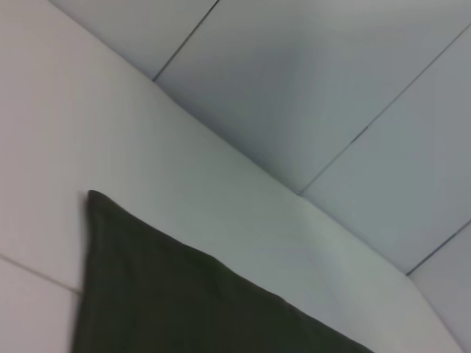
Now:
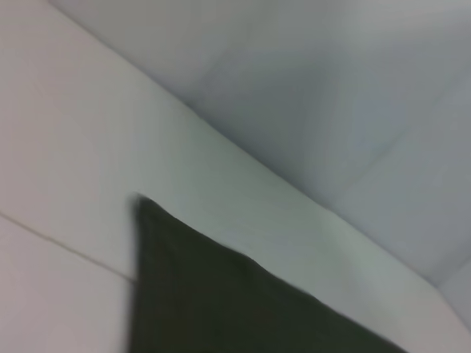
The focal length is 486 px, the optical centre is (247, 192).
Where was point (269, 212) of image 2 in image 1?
[239, 203]
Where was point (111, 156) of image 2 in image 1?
[64, 146]
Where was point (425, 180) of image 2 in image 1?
[401, 169]
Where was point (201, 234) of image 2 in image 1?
[163, 232]
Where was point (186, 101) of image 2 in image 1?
[156, 81]
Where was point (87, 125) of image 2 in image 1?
[39, 110]
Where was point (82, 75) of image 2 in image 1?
[38, 52]
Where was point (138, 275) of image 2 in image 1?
[84, 286]
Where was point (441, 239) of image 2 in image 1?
[415, 229]
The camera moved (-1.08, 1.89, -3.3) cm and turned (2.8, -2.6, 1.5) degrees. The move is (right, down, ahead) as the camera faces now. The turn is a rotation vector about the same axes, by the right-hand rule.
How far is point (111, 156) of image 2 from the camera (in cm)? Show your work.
Match in image 1: (64, 146)
Lens distortion: small
Corrected for the turn = (64, 146) rotated by (-2.8, 2.6, -1.5) degrees = (89, 175)
Disparity in x = 89 - 111 = -22 px
Pixels from centre = 89 - 247 = -158 px
Depth = (focal length * move right - pixels from centre * move ahead) / disparity = (486 * (-1.08) - (-158) * (-3.3)) / (-22) = (-524.88 - 521.4) / (-22) = -1046.28 / (-22) = 47.6 cm
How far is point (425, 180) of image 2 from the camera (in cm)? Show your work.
Match in image 1: (401, 169)
Lens distortion: small
Corrected for the turn = (401, 169) rotated by (-2.8, 2.6, -1.5) degrees = (425, 188)
Disparity in y = 188 - 180 = 8 px, too small to triangulate
Estimated depth ≈ 104.5 cm
